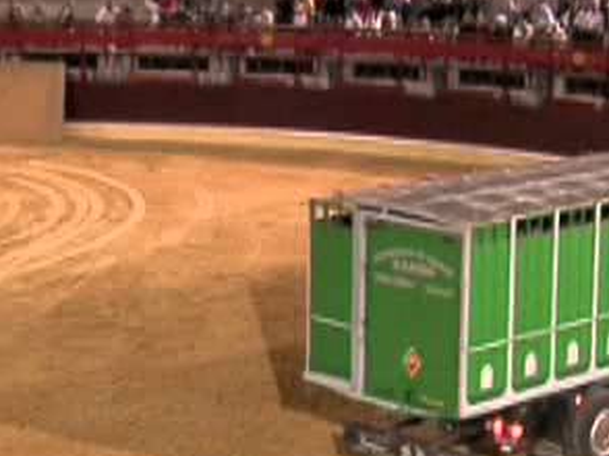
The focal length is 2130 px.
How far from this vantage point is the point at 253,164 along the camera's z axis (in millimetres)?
39927

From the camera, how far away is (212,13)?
44.7 m

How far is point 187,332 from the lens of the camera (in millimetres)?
26423

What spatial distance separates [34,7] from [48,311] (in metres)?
21.6

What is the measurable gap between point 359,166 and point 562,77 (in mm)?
4329

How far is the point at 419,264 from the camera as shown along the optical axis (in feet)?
64.7

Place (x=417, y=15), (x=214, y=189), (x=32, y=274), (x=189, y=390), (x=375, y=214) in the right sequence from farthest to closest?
1. (x=417, y=15)
2. (x=214, y=189)
3. (x=32, y=274)
4. (x=189, y=390)
5. (x=375, y=214)

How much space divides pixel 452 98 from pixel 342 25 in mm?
2977

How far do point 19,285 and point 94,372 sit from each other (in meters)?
4.90

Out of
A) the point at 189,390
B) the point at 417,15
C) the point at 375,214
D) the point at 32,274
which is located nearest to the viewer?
the point at 375,214

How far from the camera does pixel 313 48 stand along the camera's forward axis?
142ft

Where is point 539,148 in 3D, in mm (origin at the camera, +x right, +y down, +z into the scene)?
(4498, -1531, 40759)

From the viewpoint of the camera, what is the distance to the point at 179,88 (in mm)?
43883

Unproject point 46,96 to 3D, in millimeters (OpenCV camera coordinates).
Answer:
(-5141, -2619, 43145)

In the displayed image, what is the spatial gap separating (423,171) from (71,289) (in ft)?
40.4

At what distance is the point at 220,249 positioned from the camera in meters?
31.4

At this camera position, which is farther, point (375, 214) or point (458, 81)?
point (458, 81)

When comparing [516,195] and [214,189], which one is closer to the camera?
[516,195]

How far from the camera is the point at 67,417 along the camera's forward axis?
22787 mm

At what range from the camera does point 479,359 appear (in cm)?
1952

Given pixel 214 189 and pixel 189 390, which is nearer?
pixel 189 390

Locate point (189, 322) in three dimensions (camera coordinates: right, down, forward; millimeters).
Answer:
(-1444, 1187, 26929)

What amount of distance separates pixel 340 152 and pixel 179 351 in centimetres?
1681
